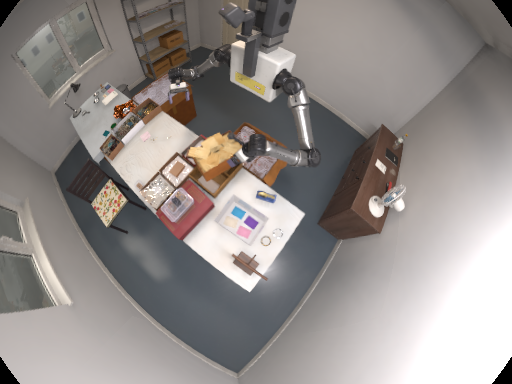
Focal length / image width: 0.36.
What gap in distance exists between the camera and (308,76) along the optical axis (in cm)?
258.8

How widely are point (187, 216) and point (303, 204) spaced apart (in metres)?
1.513

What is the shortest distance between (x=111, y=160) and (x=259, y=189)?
1.429 metres

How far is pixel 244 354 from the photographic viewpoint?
1582 millimetres

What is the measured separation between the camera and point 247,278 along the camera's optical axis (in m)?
1.219

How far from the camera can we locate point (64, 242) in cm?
122.9

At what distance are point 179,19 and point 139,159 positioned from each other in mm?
3178

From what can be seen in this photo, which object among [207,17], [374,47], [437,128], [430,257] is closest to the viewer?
[430,257]

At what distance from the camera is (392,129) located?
2.288 m

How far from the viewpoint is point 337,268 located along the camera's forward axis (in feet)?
5.669

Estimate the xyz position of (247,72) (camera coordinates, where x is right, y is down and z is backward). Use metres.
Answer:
(-0.043, -0.606, -0.793)

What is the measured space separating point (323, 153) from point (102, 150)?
2.796 m

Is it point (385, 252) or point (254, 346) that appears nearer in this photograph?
point (385, 252)

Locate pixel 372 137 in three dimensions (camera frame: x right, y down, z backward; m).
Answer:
(1.581, -0.740, -2.067)

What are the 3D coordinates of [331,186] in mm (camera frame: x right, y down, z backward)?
(1044, -76, -2392)

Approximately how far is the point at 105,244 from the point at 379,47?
14.446 feet

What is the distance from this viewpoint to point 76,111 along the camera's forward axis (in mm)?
1448

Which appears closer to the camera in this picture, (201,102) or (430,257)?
(430,257)

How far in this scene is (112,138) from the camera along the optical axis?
4.500 ft

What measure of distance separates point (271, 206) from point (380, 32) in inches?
100.13

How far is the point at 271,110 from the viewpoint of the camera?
2.689 m

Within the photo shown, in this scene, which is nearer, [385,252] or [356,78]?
[385,252]

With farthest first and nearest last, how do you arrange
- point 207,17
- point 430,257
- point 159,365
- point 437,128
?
point 207,17 > point 437,128 > point 159,365 > point 430,257
